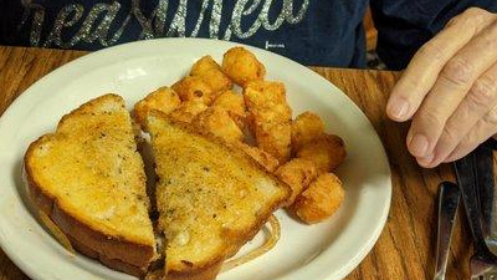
The z-distance from the camera to the tater tot at <203, 82> is 66.5 cm.
Seen from the camera, the toasted bread slice at <95, 184> lies at a depth of 56.9 cm.
A straight line from the tater tot at <203, 82> to the toasted bread slice at <95, 184> would be 13.1 cm long.
From the point at <78, 91> to the point at <14, 31> it is 14.5 cm.
